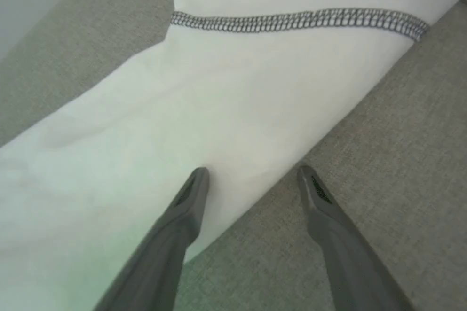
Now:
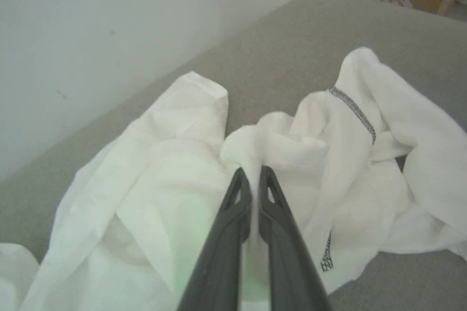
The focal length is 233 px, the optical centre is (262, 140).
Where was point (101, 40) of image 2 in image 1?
out of view
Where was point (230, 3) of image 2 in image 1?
out of view
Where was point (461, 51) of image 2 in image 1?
out of view
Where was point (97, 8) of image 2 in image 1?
out of view
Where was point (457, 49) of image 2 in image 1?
out of view
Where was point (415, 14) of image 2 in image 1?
out of view
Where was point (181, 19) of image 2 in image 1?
out of view
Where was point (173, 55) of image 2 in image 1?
out of view
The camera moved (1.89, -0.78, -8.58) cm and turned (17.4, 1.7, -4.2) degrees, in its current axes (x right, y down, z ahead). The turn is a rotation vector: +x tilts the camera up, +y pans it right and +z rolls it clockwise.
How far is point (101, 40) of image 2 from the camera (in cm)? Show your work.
Same point in image 1: out of view, so can't triangulate
Estimated depth ≈ 37.7 cm
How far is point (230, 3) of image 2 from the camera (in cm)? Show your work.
Same point in image 1: out of view, so can't triangulate
Estimated depth ≈ 51.2 cm
